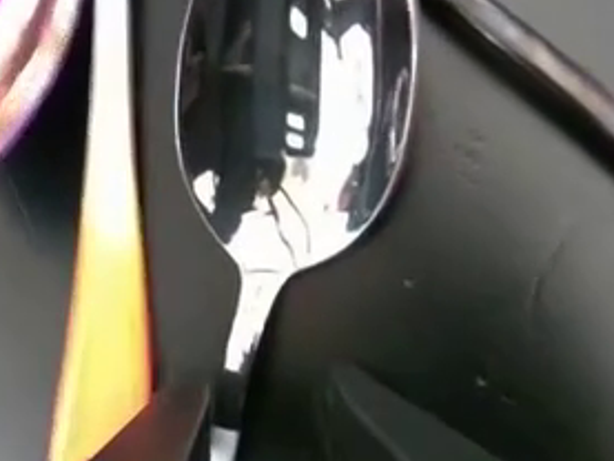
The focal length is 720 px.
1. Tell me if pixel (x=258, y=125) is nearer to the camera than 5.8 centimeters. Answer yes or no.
No
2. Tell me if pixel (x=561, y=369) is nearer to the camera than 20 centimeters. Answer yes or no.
Yes
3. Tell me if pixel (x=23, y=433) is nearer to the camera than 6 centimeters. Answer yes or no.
No
